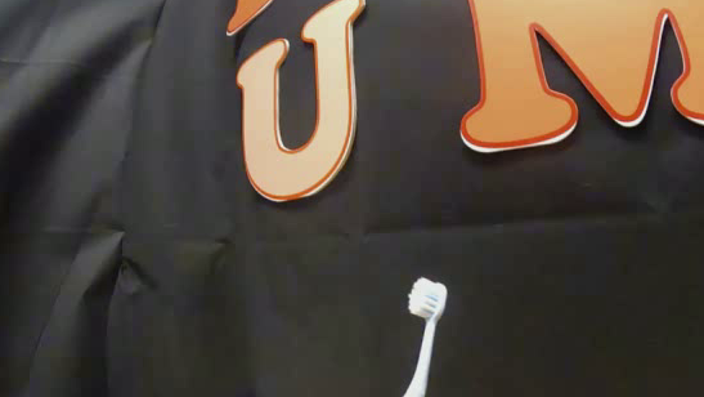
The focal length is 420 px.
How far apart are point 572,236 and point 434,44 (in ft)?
0.939

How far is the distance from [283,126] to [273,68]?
13.4 centimetres

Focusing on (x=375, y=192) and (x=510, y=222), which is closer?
(x=510, y=222)

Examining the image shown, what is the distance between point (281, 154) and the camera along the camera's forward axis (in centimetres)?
60.7

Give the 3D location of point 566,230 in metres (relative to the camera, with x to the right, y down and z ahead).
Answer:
(0.193, 0.029, 0.333)

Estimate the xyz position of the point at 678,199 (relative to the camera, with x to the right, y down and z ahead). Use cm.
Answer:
(27.2, -0.7, 26.6)

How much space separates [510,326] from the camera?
359 millimetres

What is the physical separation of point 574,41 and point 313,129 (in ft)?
1.177

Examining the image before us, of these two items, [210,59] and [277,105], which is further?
[210,59]

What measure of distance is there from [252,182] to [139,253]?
1.210 feet

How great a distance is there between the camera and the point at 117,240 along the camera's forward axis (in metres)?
0.828

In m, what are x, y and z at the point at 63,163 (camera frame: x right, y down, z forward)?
(-0.658, -0.108, 0.761)

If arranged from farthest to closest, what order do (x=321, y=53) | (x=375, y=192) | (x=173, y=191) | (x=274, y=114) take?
1. (x=173, y=191)
2. (x=274, y=114)
3. (x=321, y=53)
4. (x=375, y=192)

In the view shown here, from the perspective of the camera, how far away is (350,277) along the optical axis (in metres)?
0.499

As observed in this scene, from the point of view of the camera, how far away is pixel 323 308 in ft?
1.730

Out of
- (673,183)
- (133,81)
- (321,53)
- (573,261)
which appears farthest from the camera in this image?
(133,81)

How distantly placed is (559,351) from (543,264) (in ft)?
0.315

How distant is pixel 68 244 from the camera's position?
29.27 inches

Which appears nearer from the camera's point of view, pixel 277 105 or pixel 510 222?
pixel 510 222

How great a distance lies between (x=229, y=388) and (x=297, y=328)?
284mm

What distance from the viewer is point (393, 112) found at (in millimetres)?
472

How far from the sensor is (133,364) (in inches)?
29.30

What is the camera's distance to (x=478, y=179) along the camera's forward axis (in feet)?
1.300
